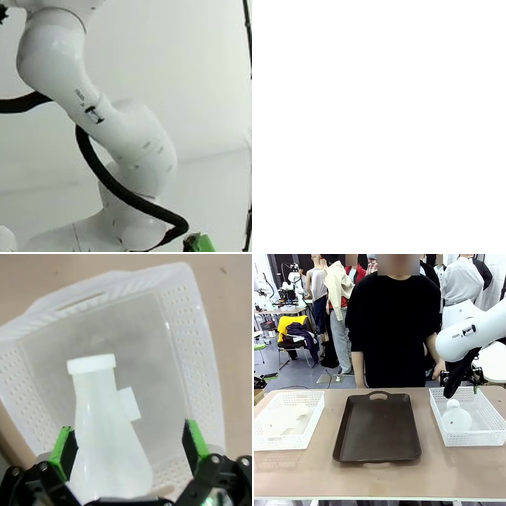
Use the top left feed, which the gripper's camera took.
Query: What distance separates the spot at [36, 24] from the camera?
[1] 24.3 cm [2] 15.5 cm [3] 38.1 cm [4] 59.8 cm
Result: 4
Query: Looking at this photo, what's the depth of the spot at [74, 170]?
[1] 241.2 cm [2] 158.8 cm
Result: 2
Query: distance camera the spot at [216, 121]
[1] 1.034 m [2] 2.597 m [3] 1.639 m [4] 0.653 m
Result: 3
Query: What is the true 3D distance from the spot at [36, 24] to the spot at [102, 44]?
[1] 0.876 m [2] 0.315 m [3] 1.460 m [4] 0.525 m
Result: 1
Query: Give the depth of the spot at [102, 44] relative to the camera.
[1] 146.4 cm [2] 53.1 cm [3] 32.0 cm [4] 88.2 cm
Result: 1
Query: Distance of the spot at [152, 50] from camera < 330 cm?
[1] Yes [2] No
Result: 1
